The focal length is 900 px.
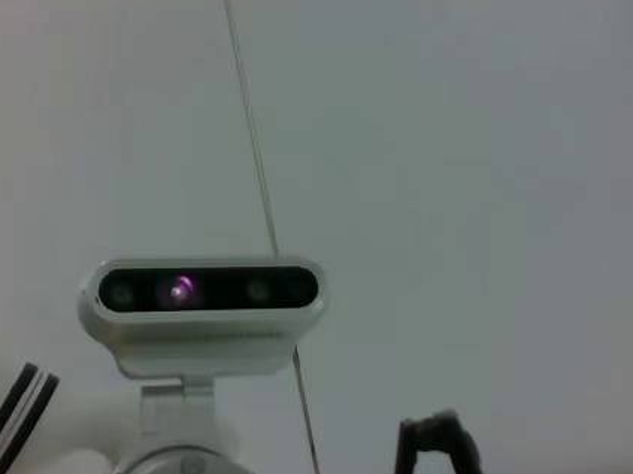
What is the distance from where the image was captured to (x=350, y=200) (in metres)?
0.718

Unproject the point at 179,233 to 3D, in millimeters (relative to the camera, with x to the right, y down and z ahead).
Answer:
(-105, -3, 694)

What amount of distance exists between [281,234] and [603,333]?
0.285 meters

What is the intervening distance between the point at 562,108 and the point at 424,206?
0.135 metres

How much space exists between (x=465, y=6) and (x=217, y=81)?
20.1cm

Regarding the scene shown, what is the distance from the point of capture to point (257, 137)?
70.4 centimetres

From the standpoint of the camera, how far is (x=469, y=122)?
2.375 ft

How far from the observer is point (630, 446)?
771 millimetres

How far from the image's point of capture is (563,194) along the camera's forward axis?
0.742 metres

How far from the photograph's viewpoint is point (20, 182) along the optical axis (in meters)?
0.679

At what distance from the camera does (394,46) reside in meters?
0.710

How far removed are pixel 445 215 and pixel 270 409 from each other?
21.3cm

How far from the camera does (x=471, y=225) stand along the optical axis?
733 mm

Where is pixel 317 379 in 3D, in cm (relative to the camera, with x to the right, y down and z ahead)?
(0.1, 11.6, 73.0)

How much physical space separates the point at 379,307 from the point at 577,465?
0.725 feet

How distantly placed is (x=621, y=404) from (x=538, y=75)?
286mm

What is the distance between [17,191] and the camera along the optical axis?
2.228 ft

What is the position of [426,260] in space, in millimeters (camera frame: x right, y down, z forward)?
(89, 19, 732)
